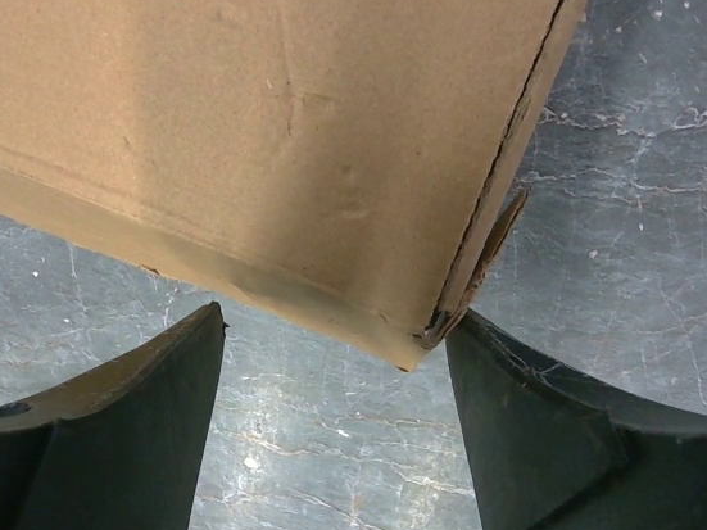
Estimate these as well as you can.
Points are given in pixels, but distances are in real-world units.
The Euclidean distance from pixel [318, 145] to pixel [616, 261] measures 4.3 in.
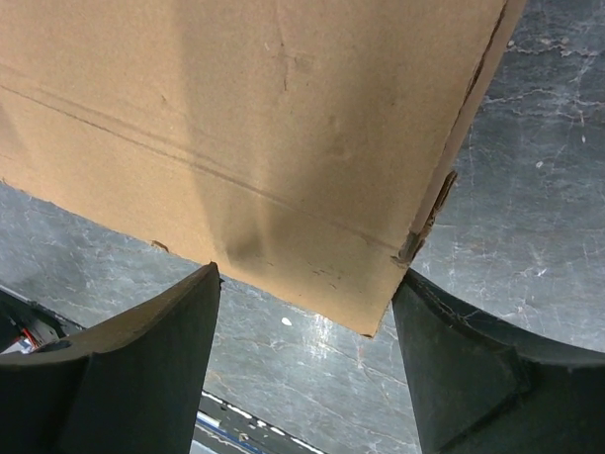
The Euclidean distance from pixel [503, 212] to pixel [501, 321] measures 3.3 in.
